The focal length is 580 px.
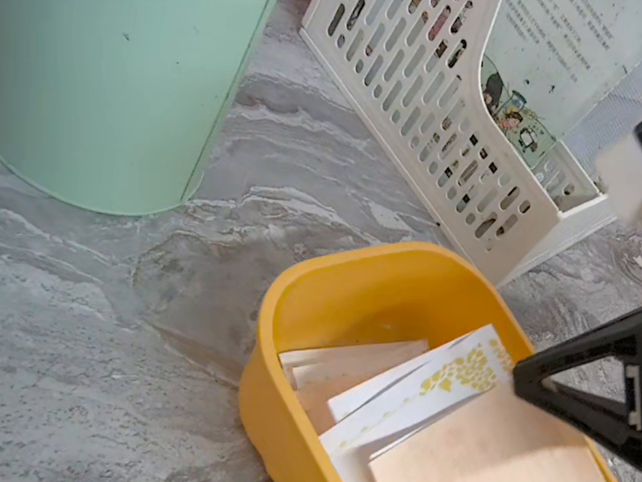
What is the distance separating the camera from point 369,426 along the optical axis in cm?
26.7

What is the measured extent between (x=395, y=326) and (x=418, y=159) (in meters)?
0.16

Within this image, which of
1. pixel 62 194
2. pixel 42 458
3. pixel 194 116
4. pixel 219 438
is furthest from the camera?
pixel 62 194

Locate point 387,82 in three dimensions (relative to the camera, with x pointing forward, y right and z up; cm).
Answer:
(47.5, 5.4, 11.1)

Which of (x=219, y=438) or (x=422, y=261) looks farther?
(x=422, y=261)

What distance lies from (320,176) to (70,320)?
7.32 inches

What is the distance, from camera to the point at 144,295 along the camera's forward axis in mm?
324

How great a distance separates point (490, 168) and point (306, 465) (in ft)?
0.85

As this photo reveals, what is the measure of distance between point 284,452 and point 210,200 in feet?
0.54

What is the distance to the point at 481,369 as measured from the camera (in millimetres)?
284

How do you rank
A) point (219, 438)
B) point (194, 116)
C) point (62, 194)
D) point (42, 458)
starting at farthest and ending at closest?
point (62, 194)
point (194, 116)
point (219, 438)
point (42, 458)

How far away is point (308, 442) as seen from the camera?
0.23 metres

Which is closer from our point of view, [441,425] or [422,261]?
[441,425]

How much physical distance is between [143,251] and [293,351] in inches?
3.59

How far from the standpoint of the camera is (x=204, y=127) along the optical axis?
12.67 inches

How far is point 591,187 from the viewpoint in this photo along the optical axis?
0.44 m

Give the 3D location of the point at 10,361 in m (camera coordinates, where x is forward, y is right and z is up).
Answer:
(0.281, -0.120, -0.049)

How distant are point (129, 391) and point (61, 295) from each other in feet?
0.17

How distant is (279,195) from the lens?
1.331ft

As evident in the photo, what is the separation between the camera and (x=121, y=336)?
1.003 feet

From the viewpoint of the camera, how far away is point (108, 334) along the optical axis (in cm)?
30.4

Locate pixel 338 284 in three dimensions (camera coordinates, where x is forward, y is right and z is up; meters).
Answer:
(0.300, 0.010, -0.021)

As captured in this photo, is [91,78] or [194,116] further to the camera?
[194,116]
